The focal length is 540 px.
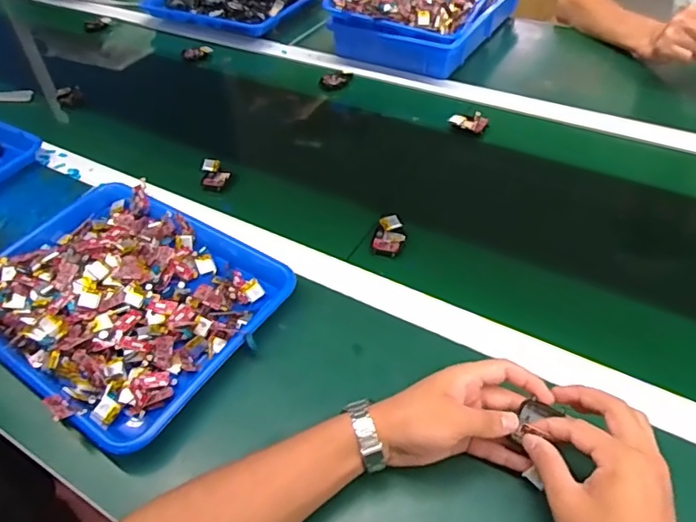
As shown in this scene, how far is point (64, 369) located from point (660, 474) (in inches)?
19.72

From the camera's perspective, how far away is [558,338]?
591 mm

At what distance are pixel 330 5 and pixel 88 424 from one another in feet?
2.404

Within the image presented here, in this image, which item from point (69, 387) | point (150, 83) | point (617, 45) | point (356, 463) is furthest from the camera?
point (150, 83)

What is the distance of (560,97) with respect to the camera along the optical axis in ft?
3.038

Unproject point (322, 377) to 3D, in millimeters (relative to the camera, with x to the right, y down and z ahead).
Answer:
(-25, 113, 520)

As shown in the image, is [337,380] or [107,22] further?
[107,22]

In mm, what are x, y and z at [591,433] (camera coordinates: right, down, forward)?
(170, 121, 381)

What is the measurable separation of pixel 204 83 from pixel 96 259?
4.374 feet

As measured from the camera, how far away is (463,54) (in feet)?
2.882

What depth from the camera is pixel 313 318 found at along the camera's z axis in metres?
0.551

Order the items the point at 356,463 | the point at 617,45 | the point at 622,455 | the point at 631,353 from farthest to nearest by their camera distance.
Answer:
the point at 617,45 → the point at 631,353 → the point at 356,463 → the point at 622,455

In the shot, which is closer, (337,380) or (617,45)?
(337,380)

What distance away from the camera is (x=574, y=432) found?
388 mm

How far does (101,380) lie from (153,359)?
49mm

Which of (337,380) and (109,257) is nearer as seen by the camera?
(337,380)

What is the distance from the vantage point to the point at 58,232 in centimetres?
66.1

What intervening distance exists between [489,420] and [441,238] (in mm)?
251

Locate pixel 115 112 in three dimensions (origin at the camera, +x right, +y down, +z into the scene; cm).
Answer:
(-70.0, -44.5, 159.9)

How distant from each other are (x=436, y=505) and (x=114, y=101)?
1.535 m

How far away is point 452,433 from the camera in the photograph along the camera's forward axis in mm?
404

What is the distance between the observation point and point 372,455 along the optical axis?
0.414m

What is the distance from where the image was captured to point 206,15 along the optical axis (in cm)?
102.8
